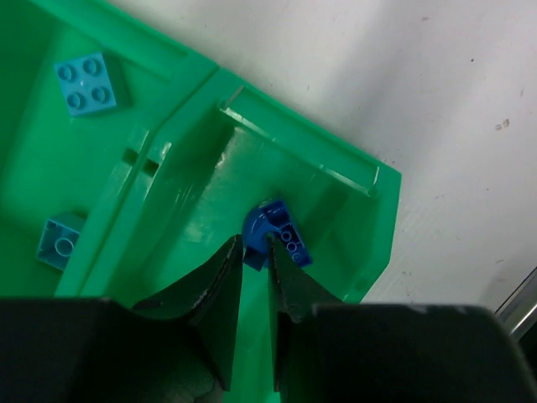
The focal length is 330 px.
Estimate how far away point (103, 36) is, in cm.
16.5
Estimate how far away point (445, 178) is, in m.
0.218
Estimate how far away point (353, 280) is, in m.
0.154
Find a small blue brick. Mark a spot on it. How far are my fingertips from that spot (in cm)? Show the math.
Where the fingertips would meet: at (254, 242), depth ~ 14.9 cm
Small blue brick: at (62, 228), depth ~ 21.9 cm
Forward = object depth - fingertip depth = 21.9 - 14.9 = 7.0 cm
Right of the fingertips ~ -13.2 cm
Down from the fingertips ~ -0.1 cm
Straight-line distance = sqrt(forward**2 + right**2 + down**2) = sqrt(7.0**2 + (-13.2)**2 + (-0.1)**2) = 14.9 cm
